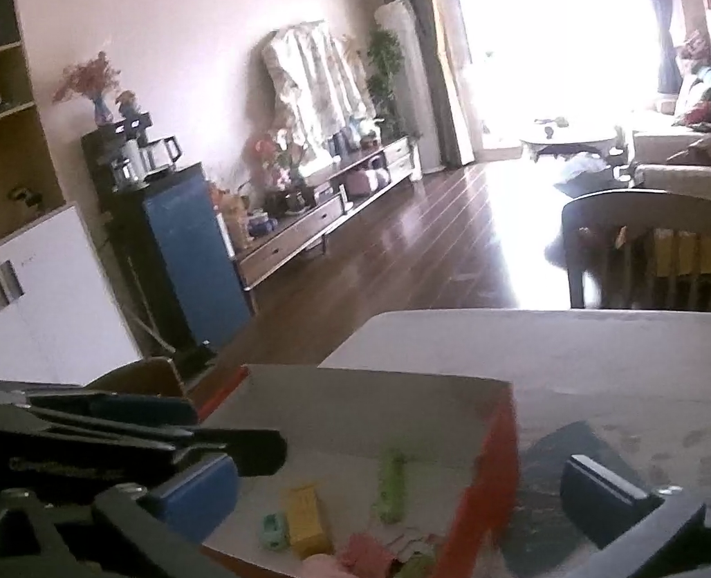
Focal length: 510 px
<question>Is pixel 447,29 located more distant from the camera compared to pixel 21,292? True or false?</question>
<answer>True.</answer>
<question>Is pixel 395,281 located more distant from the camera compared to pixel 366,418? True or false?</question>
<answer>True.</answer>
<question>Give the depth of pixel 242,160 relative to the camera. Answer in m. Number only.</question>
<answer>3.19</answer>
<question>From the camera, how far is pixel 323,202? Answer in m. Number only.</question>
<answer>3.42</answer>
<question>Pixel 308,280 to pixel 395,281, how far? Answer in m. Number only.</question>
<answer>0.61</answer>
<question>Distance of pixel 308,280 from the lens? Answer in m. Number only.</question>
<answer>3.20</answer>
